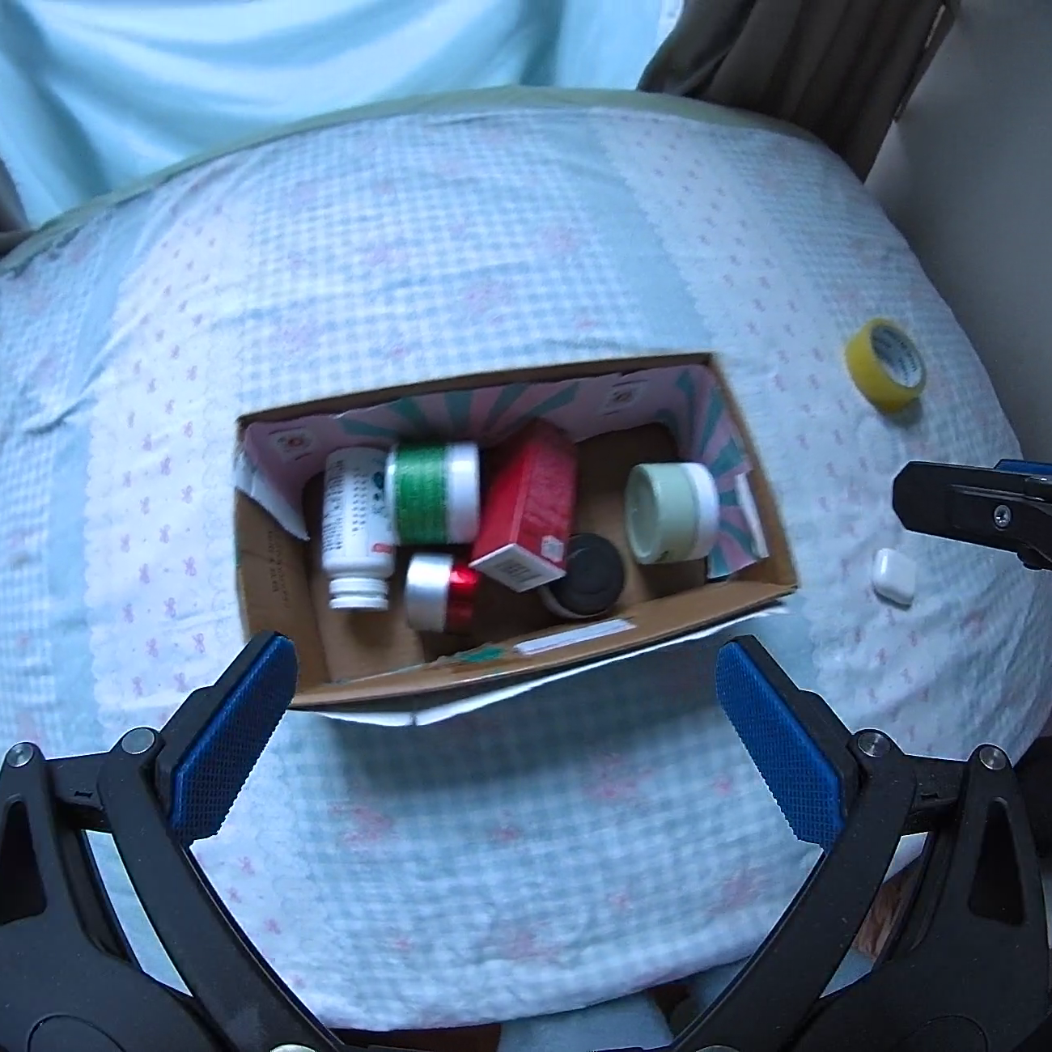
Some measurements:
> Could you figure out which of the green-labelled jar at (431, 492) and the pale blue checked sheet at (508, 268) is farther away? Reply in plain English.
Between the green-labelled jar at (431, 492) and the pale blue checked sheet at (508, 268), the one lying at greater depth is the pale blue checked sheet.
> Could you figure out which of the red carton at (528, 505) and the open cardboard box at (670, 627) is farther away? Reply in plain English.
Between the red carton at (528, 505) and the open cardboard box at (670, 627), the one lying at greater depth is the red carton.
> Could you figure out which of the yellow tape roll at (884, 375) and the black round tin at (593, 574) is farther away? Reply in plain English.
Between the yellow tape roll at (884, 375) and the black round tin at (593, 574), the one lying at greater depth is the yellow tape roll.
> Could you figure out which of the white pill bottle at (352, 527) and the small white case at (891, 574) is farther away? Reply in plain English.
Between the white pill bottle at (352, 527) and the small white case at (891, 574), the one lying at greater depth is the small white case.
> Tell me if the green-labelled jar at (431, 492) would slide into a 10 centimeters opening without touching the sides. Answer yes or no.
Yes
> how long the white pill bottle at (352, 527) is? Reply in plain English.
A ruler laid along the white pill bottle at (352, 527) would read about 100 millimeters.
